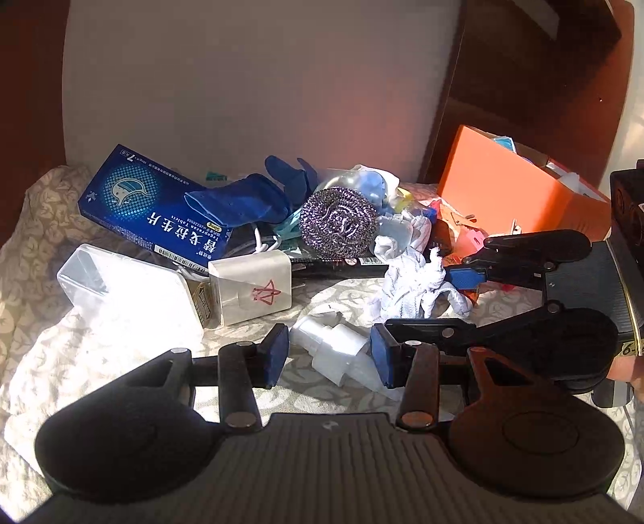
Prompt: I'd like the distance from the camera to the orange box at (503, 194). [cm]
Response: ~27.5 centimetres

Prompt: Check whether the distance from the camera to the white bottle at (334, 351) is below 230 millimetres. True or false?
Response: true

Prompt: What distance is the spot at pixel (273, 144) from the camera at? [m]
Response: ~0.310 metres

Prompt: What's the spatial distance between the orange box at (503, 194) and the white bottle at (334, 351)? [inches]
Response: ~10.1 inches

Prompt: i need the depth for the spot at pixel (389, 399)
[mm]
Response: ~137 millimetres

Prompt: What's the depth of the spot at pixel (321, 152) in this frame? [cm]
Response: ~33.8 centimetres

